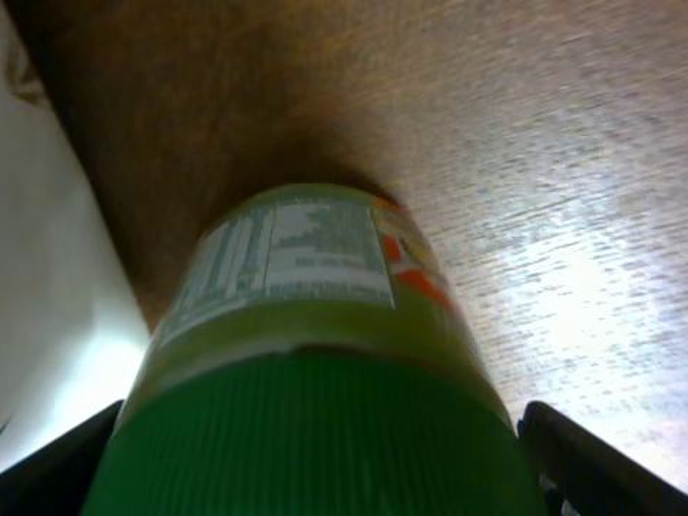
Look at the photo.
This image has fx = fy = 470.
What depth does the camera see point (108, 76) at in centimetres? 9.7
Say which is nearer to the lens: point (287, 288) or point (667, 156). point (287, 288)
Where along the depth axis is point (109, 145), counting from the camera in centimetres? 10.5
What is the true 3D distance from point (225, 214) to point (109, 145) in centimetres? 3.1
Quick sanity check: point (220, 227) more than 20 cm out from the camera? No.
Looking at this photo, what's the depth of point (225, 214) in centimetres? 11.3
How much distance separates the camera from point (390, 244) in centimetres? 9.4
Length of the straight line joining point (390, 244) and point (667, 156) in centimetres? 7.6
